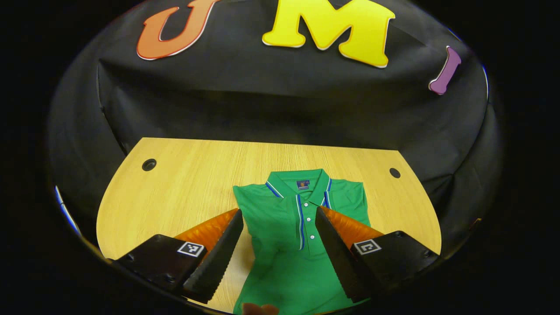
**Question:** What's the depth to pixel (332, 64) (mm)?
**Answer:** 232

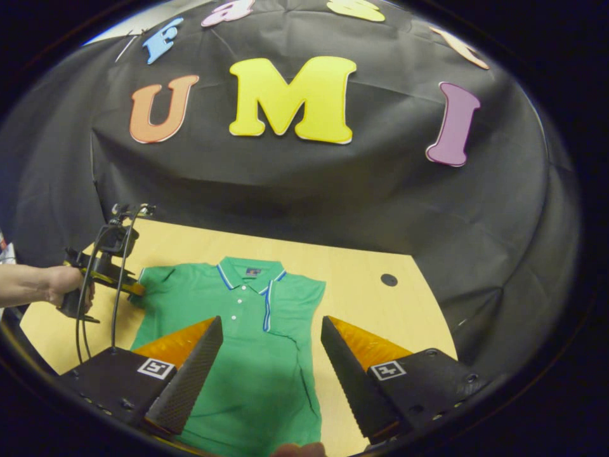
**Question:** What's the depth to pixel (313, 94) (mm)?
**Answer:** 440

